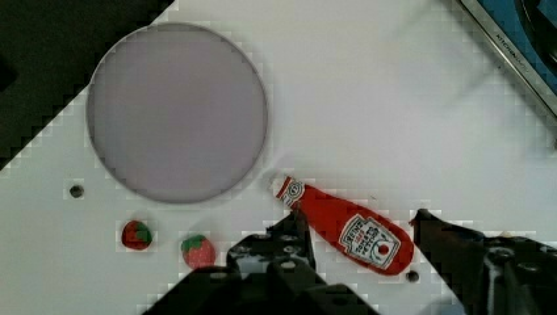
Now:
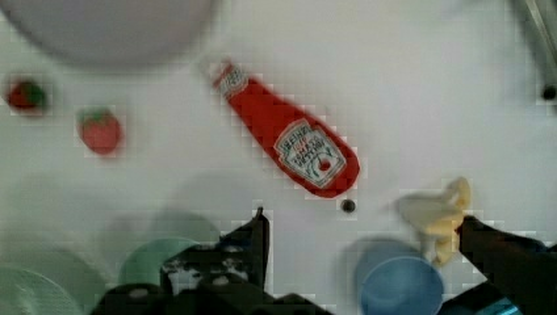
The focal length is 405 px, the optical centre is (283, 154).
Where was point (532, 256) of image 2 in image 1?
on the gripper
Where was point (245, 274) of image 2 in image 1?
on the gripper
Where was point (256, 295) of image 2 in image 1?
on the gripper
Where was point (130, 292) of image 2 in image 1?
on the gripper
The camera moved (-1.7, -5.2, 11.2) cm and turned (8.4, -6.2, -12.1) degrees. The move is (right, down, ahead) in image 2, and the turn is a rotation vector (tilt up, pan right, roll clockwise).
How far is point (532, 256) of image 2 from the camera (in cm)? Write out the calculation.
Same point in image 1: it moves with the camera, so can't triangulate
Estimated depth ≈ 12.4 cm
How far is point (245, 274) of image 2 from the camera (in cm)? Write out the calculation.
Same point in image 1: it moves with the camera, so can't triangulate
Estimated depth ≈ 11.0 cm
